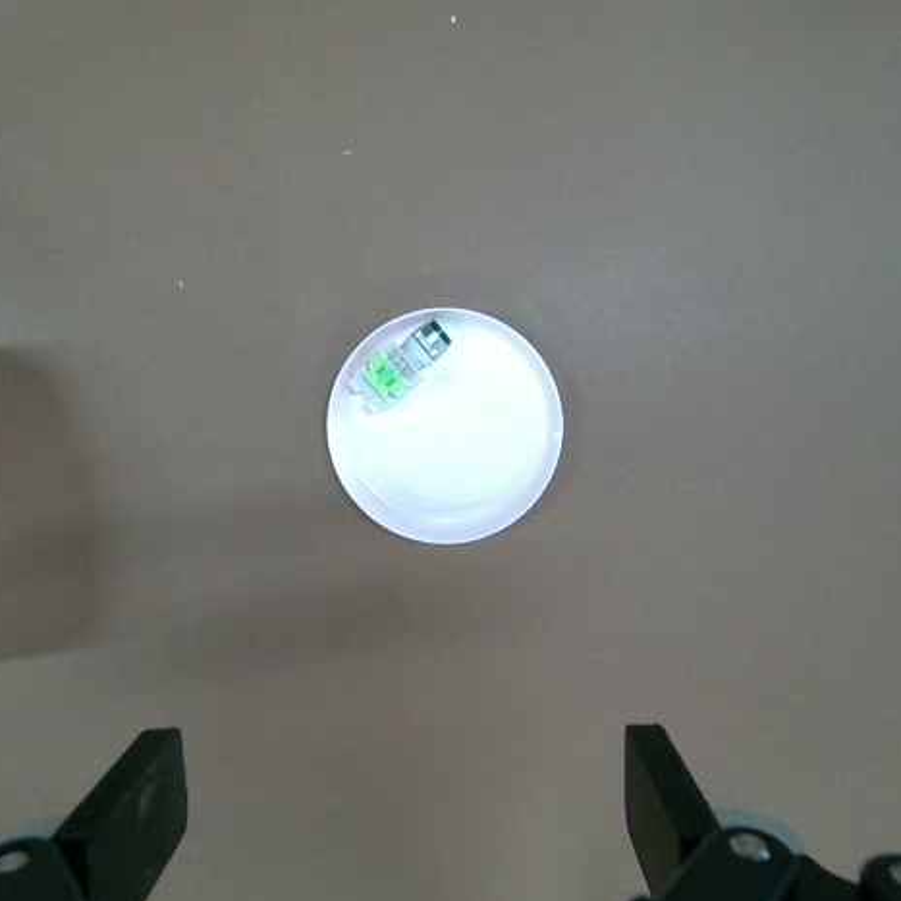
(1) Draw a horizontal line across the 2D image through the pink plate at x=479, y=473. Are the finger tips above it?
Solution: no
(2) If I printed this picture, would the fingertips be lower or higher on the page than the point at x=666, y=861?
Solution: higher
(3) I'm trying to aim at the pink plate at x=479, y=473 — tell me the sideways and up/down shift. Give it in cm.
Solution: 3.5 centimetres to the right, then 0.3 centimetres up
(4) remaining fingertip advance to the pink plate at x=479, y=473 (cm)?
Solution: 43.9 centimetres
